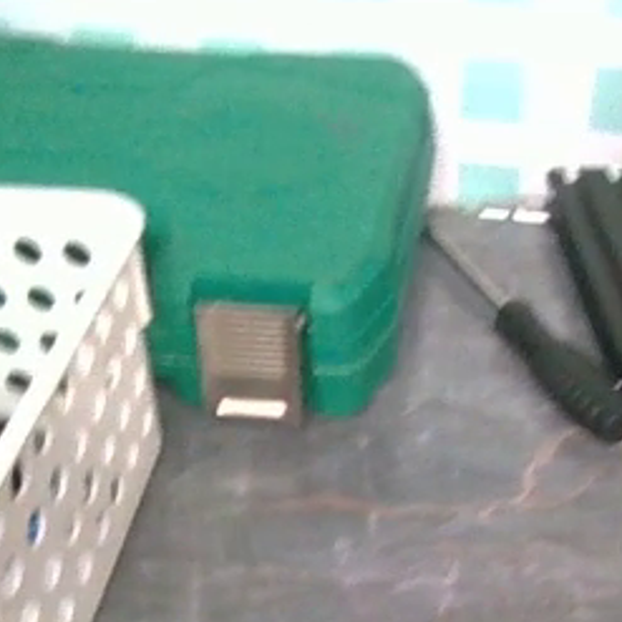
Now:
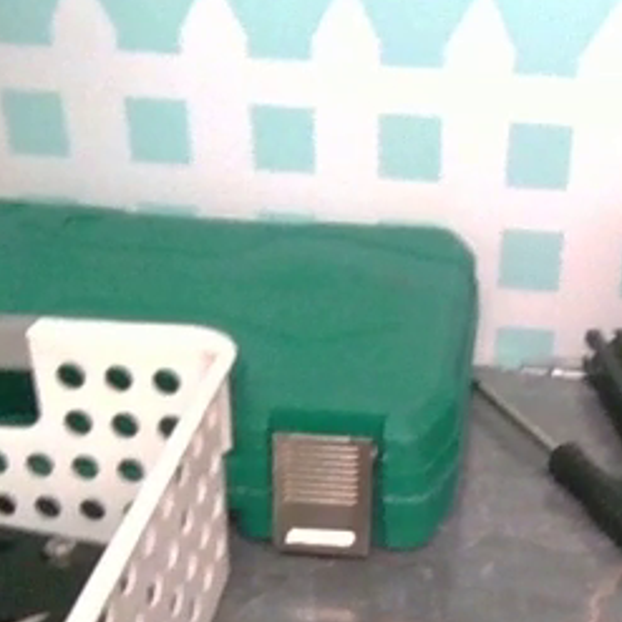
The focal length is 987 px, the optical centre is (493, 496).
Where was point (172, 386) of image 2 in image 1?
[83, 258]
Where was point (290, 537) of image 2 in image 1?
[222, 408]
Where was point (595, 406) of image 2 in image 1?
[554, 254]
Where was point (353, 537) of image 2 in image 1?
[285, 408]
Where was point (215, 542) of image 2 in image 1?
[140, 418]
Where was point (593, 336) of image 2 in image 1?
[555, 176]
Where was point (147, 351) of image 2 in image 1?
[53, 221]
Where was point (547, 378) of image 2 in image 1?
[507, 223]
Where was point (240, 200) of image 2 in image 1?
[178, 25]
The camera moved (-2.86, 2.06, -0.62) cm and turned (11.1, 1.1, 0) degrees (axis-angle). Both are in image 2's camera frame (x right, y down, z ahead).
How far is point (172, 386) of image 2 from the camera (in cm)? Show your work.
Match in image 1: (83, 258)
Lens distortion: small
Without the rotation = (83, 258) rotated by (-11.1, -1.1, 0) degrees = (72, 453)
Disparity in x = 72 - 172 = -100 px
Pixels from centre = 72 - 493 = -421 px
Depth = (focal length * move right - pixels from centre * move ahead) / disparity = (987 * (-2.86) - (-421) * (-0.62)) / (-100) = (-2822.82 - 261.02) / (-100) = -3083.84 / (-100) = 30.8 cm
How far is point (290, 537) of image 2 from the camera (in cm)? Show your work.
Match in image 1: (222, 408)
Lens distortion: small
Without the rotation = (222, 408) rotated by (-11.1, -1.1, 0) degrees = (201, 600)
Disparity in x = 201 - 290 = -89 px
Pixels from centre = 201 - 493 = -292 px
Depth = (focal length * move right - pixels from centre * move ahead) / disparity = (987 * (-2.86) - (-292) * (-0.62)) / (-89) = (-2822.82 - 181.04) / (-89) = -3003.86 / (-89) = 33.8 cm
